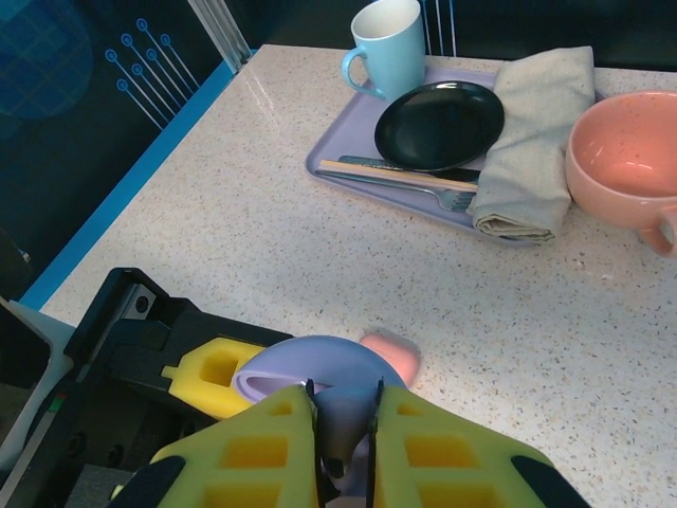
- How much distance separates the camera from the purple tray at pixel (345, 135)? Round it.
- 55 centimetres
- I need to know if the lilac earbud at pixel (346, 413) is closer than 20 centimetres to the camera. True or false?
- True
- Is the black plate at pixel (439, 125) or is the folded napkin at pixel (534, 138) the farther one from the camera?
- The black plate
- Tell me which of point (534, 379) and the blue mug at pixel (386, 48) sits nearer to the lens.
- Point (534, 379)
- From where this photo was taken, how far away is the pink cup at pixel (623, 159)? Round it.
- 39 centimetres
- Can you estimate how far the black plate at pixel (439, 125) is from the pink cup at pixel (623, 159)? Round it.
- 19 centimetres
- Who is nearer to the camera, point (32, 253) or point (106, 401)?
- Point (106, 401)
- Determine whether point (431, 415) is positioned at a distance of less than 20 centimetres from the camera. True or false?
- True
